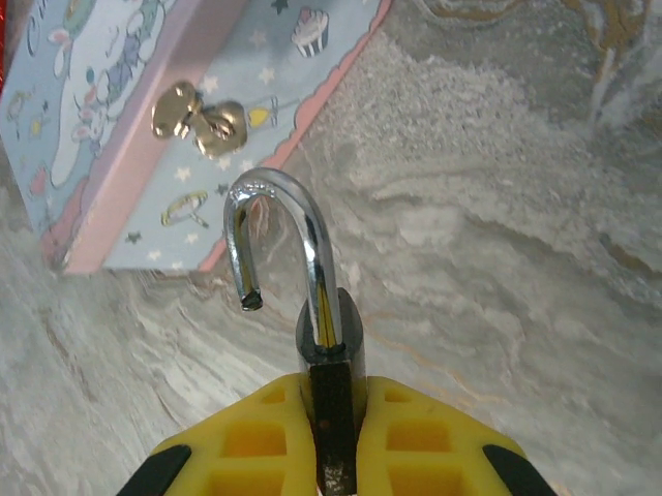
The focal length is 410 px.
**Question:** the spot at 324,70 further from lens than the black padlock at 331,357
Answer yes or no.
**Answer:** yes

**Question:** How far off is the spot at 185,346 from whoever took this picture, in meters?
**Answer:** 0.229

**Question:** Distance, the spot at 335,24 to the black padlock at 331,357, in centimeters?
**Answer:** 13.8

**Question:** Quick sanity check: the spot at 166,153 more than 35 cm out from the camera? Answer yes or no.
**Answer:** no

